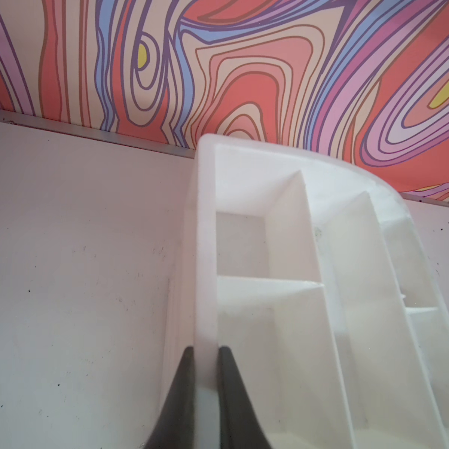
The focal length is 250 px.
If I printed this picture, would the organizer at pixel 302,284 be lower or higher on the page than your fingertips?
higher
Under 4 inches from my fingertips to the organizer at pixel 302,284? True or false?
true
